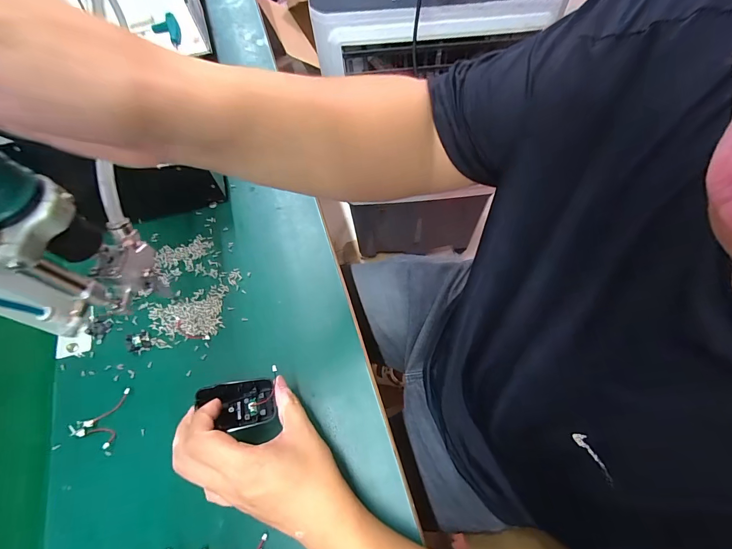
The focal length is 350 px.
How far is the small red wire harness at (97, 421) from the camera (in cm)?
38.0
